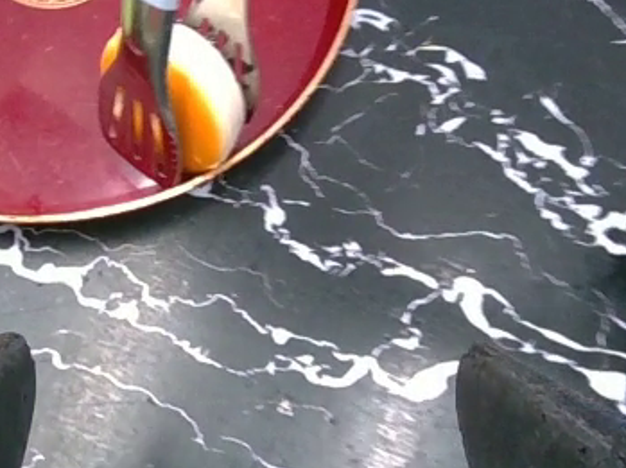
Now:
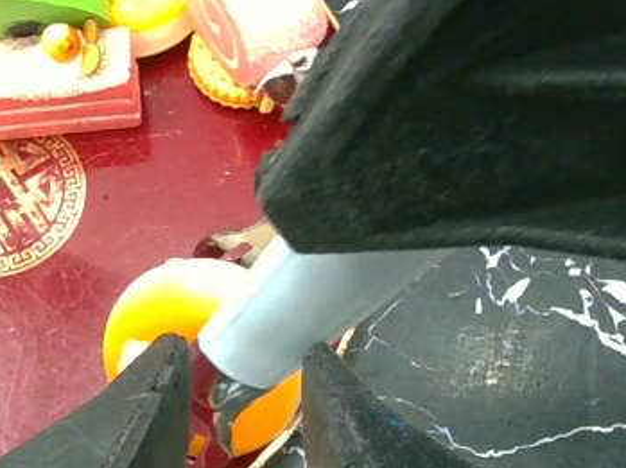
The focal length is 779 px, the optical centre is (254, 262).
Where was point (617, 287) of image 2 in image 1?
[528, 138]
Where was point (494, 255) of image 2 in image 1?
[441, 95]
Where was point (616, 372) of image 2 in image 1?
[512, 197]
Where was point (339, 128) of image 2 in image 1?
moved
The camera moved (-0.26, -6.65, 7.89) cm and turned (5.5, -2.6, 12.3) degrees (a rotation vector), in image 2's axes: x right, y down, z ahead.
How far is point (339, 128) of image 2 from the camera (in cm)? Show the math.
Match in image 1: it moved, so can't triangulate
Depth ~ 7.7 cm
